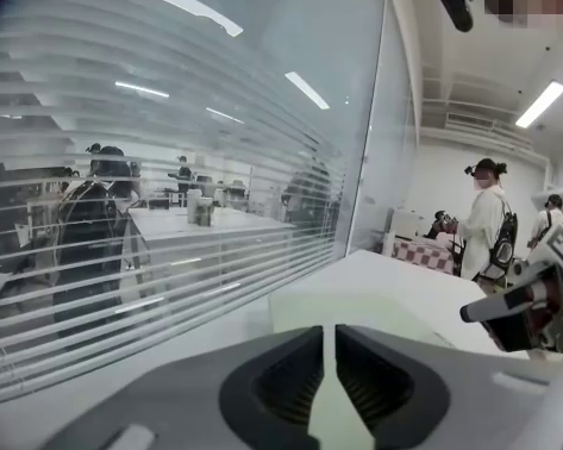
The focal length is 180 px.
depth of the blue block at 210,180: no blue block in view
green sheet (x, y): 298,311
